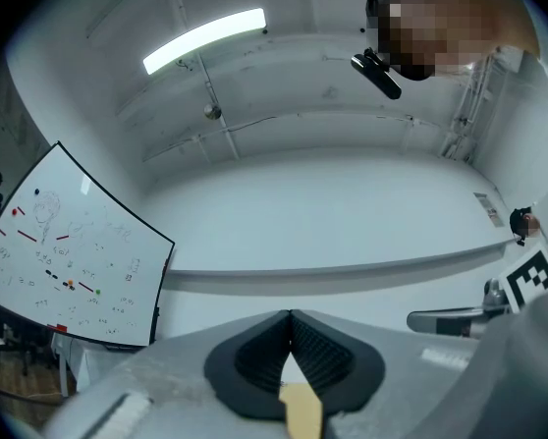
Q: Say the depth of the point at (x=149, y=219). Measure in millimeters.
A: about 1597 millimeters
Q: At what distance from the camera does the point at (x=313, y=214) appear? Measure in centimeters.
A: about 113.4 centimeters
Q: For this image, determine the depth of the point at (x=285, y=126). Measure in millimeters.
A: about 1612 millimeters
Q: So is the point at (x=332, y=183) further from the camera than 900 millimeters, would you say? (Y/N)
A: Y
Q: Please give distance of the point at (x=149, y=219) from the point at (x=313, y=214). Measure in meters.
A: about 1.951 meters
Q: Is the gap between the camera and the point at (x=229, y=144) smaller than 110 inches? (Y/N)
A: Y
